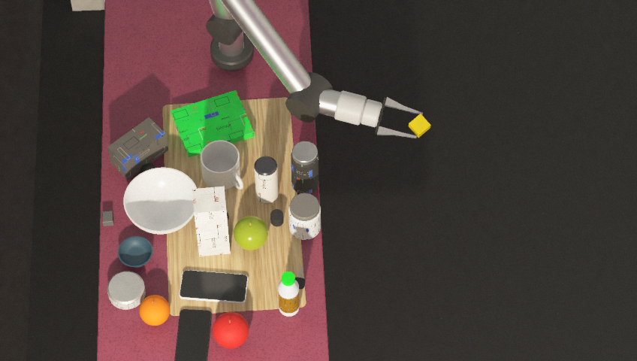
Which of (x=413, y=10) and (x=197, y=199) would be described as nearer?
(x=197, y=199)

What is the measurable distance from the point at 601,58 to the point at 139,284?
195.3cm

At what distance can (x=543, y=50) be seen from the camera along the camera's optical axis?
16.801ft

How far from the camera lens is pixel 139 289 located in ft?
12.32

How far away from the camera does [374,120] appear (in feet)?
12.81

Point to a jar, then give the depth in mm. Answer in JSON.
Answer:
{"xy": [304, 168], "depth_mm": 3817}

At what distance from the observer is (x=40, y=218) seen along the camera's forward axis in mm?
4804

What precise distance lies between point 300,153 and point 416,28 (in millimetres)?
1455

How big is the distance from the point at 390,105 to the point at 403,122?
1.06m

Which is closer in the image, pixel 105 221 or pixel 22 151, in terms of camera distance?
pixel 105 221

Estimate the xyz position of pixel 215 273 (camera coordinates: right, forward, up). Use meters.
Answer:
(-0.237, 3.804, -0.213)

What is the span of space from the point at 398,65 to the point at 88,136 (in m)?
0.97

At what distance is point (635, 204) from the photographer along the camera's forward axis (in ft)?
15.85

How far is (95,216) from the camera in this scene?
4807 millimetres

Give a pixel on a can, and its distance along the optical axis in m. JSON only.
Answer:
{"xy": [266, 180], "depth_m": 3.815}

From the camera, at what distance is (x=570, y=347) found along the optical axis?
4.59 meters

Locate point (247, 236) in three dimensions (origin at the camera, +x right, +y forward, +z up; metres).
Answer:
(-0.162, 3.789, -0.128)

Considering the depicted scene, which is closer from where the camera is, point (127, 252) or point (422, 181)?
point (127, 252)

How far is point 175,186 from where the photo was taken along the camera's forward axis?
12.830 ft
